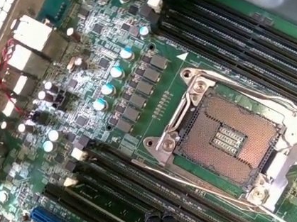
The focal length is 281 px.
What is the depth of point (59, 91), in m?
0.20
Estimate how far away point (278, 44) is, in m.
0.19
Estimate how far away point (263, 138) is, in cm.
19.0
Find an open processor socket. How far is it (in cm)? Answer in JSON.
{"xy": [226, 137], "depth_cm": 19.5}
